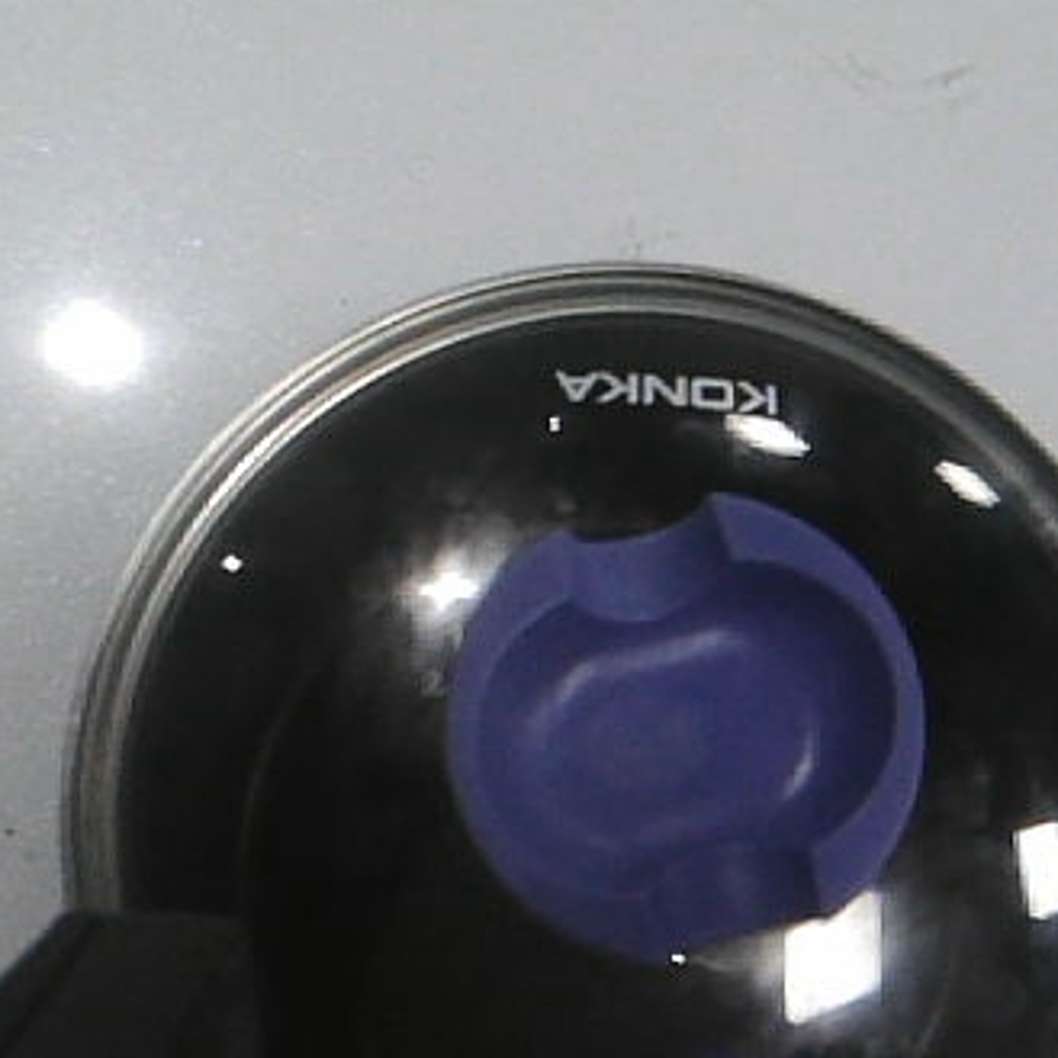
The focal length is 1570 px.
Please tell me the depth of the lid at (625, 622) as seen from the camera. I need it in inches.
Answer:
8 in
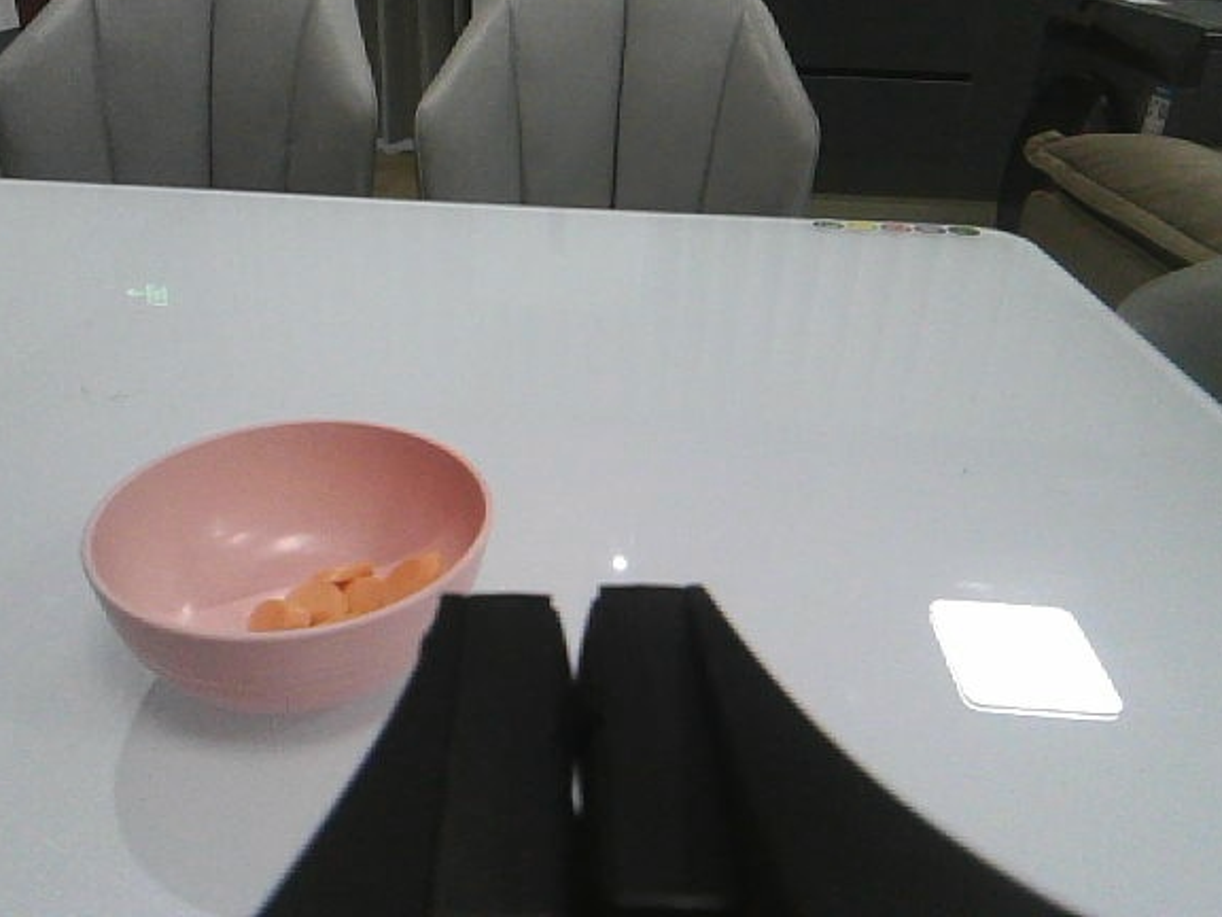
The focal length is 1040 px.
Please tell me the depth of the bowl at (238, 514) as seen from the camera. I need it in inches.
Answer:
15 in
